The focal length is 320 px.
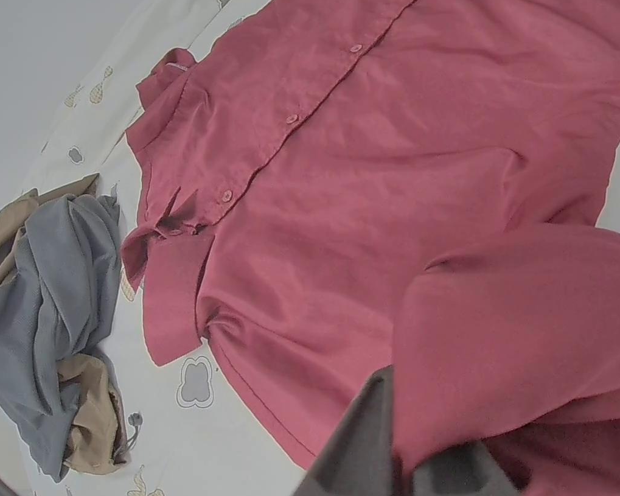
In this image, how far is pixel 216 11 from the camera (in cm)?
53.2

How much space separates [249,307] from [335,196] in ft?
0.31

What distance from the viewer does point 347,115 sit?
0.24 m

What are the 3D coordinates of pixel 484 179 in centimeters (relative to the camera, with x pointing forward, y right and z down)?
(15.7, 9.7, -3.8)

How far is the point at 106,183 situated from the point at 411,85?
0.56 metres

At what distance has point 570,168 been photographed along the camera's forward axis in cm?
13.0

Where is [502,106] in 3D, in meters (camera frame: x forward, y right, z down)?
(0.164, 0.121, -0.092)

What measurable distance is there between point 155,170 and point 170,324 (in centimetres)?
24.8

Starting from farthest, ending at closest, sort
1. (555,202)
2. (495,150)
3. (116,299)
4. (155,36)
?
(155,36) > (116,299) > (495,150) > (555,202)

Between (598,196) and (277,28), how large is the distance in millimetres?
403

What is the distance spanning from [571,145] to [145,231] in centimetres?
35.1

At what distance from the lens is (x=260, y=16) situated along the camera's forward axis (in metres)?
0.38

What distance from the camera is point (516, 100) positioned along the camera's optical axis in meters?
0.16

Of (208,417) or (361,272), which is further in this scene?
(208,417)

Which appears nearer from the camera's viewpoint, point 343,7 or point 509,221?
point 509,221

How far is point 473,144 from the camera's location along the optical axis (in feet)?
0.56

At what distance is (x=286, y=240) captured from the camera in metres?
0.23

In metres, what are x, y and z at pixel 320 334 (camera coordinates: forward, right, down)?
(0.190, 0.005, 0.052)

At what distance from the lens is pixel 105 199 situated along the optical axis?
1.521ft

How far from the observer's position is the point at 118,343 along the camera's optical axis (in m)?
0.36

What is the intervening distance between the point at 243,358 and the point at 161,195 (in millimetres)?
245

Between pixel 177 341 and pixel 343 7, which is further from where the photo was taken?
pixel 343 7

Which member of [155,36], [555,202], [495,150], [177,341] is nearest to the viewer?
[555,202]
